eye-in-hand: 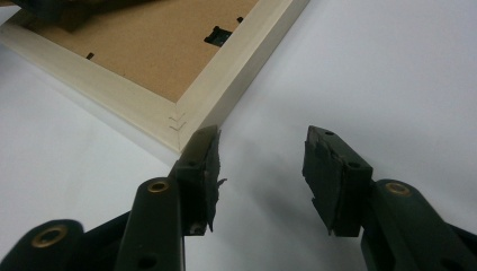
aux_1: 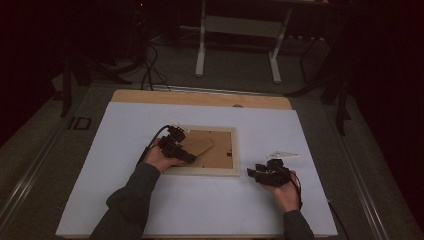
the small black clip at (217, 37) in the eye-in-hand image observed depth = 6.9 in
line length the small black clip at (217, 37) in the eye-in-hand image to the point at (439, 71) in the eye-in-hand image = 5.4 in
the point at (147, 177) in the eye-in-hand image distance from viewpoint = 5.8 in
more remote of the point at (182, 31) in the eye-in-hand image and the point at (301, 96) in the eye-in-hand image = The point at (182, 31) in the eye-in-hand image
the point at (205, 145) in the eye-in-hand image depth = 3.4 in
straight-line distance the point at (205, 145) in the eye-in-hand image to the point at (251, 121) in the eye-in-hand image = 2.6 in
